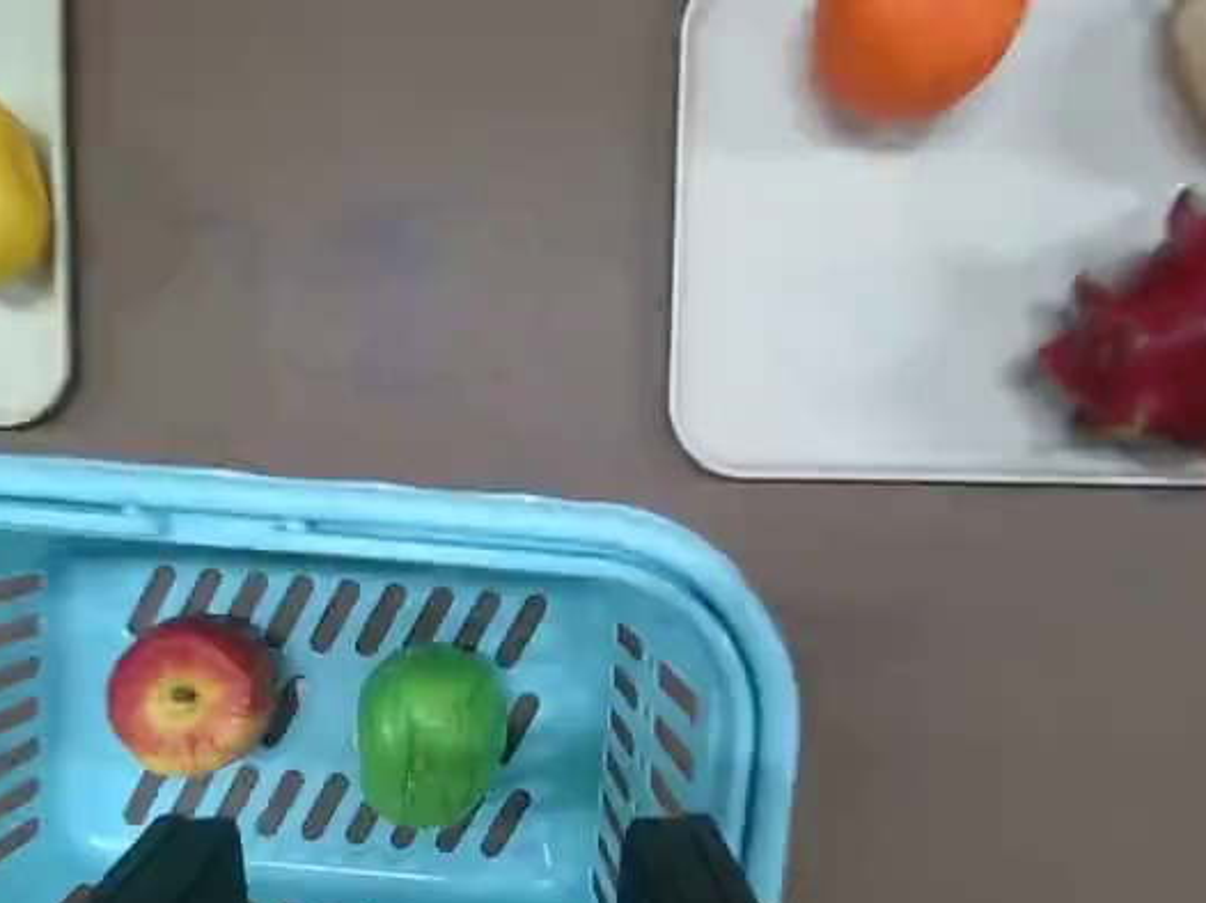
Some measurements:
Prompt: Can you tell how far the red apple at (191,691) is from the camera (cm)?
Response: 37

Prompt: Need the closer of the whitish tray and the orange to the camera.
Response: orange

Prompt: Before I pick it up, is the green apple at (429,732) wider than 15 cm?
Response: No.

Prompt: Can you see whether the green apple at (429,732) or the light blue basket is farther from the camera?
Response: green apple

